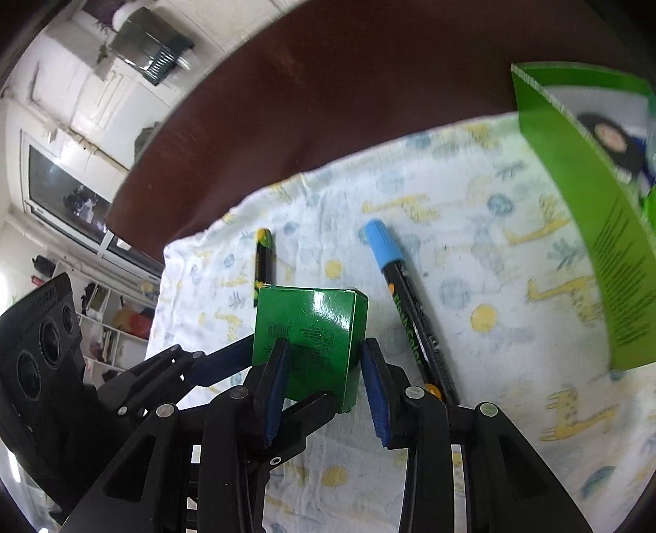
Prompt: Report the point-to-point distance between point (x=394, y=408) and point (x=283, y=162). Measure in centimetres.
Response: 23.1 cm.

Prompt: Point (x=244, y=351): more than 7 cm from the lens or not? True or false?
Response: True.

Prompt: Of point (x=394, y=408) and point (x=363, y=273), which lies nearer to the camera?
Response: Point (x=394, y=408).

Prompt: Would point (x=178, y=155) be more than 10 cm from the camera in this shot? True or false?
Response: True.

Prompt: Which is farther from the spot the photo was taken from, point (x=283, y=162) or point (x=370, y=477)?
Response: Point (x=283, y=162).

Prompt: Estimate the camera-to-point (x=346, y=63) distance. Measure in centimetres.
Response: 13.5 cm.

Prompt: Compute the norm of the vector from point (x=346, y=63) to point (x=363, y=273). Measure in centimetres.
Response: 16.4 cm.

